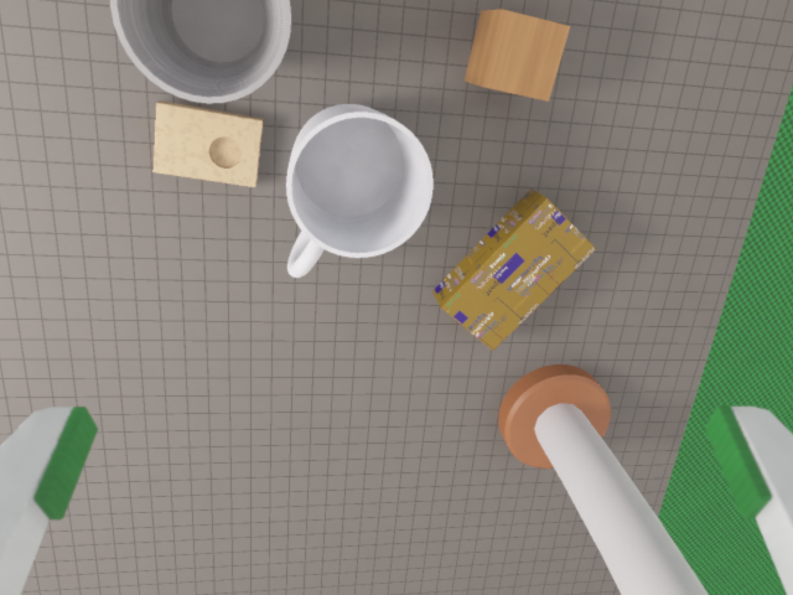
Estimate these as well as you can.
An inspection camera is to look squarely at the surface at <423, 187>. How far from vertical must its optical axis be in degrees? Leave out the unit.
87
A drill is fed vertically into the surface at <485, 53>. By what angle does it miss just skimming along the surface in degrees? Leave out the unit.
1
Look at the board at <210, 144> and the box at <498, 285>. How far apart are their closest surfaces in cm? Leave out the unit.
15
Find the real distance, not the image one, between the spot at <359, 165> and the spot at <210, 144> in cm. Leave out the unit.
10
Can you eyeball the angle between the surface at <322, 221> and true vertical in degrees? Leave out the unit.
3
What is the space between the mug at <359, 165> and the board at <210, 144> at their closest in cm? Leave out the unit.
2
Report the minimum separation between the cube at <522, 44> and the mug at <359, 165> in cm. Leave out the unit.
5
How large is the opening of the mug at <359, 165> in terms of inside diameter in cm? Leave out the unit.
8
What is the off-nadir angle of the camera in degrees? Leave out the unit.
25
